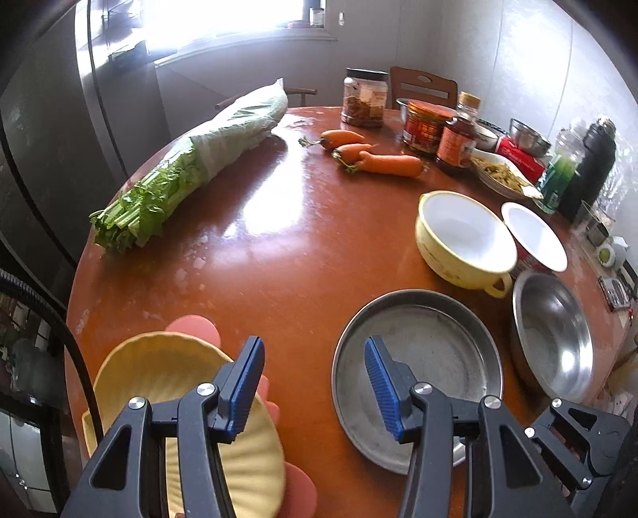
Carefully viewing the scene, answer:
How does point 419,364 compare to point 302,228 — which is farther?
point 302,228

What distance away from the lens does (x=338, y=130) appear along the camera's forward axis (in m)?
0.36

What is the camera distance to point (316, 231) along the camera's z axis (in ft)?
0.83

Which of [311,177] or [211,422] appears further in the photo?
[311,177]

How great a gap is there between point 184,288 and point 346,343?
0.509 feet

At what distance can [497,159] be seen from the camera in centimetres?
37.6

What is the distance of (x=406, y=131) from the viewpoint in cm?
38.1

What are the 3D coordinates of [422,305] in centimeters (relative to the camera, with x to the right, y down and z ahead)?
(8.5, 2.2, 18.2)

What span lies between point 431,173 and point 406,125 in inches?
4.74

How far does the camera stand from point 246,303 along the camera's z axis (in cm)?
20.0

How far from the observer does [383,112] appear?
0.45 m

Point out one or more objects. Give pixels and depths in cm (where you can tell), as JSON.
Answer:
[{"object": "pink plate", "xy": [195, 327], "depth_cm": 15.5}, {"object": "small white bowl", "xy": [534, 235]}, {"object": "round wooden table", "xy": [279, 239], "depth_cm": 24.4}, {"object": "steel bowl", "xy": [554, 339]}, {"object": "ribbed yellow plate", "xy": [160, 383], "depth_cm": 13.4}, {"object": "yellow bowl", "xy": [463, 239], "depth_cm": 24.0}]

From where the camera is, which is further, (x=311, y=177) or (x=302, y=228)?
(x=311, y=177)

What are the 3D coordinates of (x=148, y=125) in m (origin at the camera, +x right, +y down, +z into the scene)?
(-0.721, -0.654, 0.705)

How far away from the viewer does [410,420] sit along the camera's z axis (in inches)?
2.67

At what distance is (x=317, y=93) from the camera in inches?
40.78

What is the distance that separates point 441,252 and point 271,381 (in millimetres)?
168

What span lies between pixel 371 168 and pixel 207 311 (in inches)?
11.12
